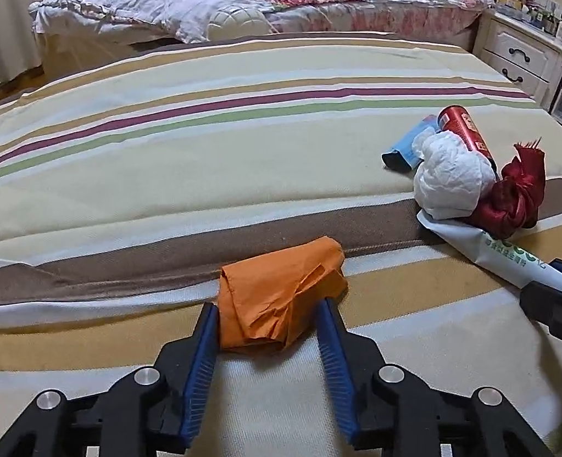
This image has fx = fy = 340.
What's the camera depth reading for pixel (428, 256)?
14.7 cm.
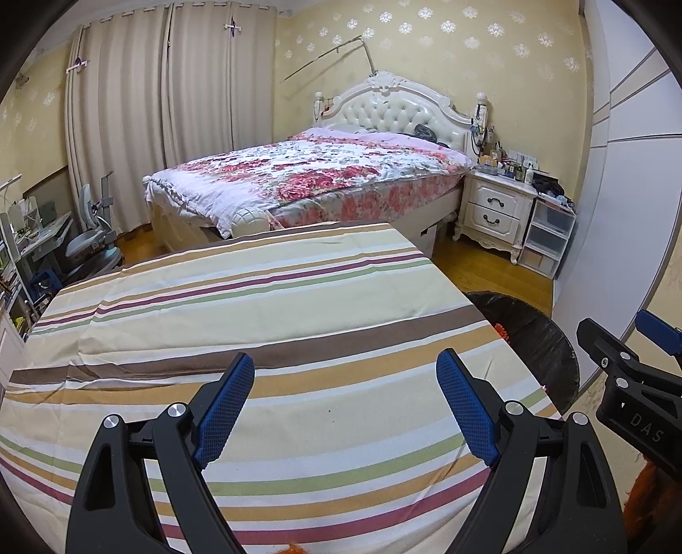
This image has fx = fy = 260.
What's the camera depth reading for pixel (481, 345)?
24.7 cm.
